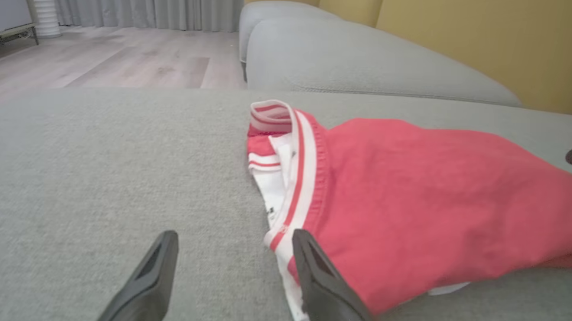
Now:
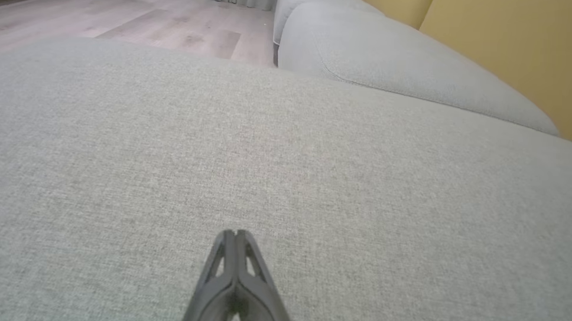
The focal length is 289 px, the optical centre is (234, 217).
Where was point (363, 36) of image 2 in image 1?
[319, 43]
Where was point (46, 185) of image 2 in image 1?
[14, 233]
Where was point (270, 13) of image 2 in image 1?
[235, 33]
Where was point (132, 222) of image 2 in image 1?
[92, 254]
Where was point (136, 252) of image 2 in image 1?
[97, 281]
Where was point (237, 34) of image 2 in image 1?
[206, 59]
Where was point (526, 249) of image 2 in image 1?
hidden
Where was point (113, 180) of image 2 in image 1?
[74, 219]
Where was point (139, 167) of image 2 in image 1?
[98, 204]
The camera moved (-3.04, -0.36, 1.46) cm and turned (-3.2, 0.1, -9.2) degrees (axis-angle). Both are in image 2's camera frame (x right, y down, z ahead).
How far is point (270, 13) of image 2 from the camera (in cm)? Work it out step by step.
Same point in image 1: (235, 33)
Lens distortion: small
Without the rotation = (235, 33) rotated by (3.2, -0.1, 9.2) degrees = (266, 12)
Parallax in x = 266 - 270 = -4 px, too small to triangulate
Depth by eye ≈ 278.7 cm
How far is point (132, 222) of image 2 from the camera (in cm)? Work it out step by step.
Same point in image 1: (92, 254)
Lens distortion: small
Without the rotation = (92, 254) rotated by (3.2, -0.1, 9.2) degrees = (89, 215)
Parallax in x = 89 - 132 = -43 px
Pixels from centre = 89 - 234 = -145 px
Depth = (focal length · move right - pixels from centre · move ahead) / parallax = (289 · (-3.04) - (-145) · 1.46) / (-43) = (-878.56 - (-211.7)) / (-43) = -666.86 / (-43) = 15.5 cm
